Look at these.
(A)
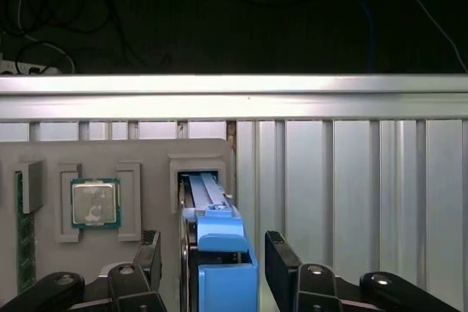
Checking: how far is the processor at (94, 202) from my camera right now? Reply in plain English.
It's about 10.0 in away.
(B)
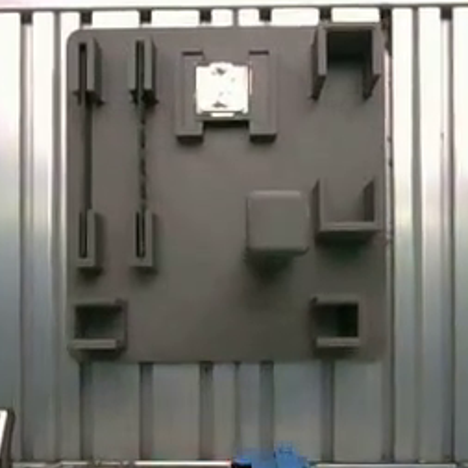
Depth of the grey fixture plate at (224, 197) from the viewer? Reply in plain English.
Estimated at 18.7 in.
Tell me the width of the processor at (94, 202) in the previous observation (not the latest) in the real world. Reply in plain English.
It measures about 1.4 in.
